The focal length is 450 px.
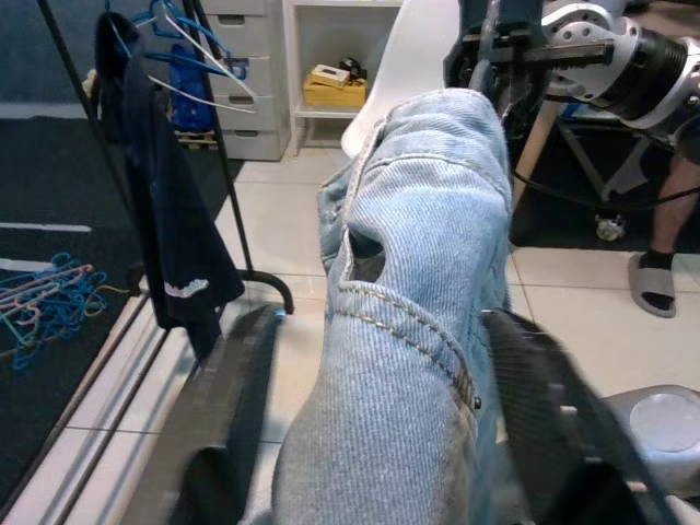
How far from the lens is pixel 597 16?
0.291 m

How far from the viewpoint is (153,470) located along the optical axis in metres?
0.062

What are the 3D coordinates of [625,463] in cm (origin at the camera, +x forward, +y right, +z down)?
(6.5, 4.0, 3.0)

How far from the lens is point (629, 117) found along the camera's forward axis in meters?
0.336

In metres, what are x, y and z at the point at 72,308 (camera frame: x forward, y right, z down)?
(1.114, -0.707, 0.121)

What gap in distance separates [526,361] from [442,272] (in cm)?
3.2

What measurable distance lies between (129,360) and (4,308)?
1.191ft

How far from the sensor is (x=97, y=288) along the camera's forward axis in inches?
46.01

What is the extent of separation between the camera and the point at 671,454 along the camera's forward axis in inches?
12.02

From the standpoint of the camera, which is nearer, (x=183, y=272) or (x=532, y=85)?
(x=532, y=85)

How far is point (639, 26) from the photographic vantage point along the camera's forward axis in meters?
0.302

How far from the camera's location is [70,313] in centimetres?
110.3

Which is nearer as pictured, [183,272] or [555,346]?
[555,346]

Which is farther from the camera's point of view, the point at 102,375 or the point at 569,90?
the point at 102,375

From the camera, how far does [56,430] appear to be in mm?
895

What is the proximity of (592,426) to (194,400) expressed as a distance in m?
0.065

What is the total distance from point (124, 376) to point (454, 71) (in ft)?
3.325

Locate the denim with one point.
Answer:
(417,284)
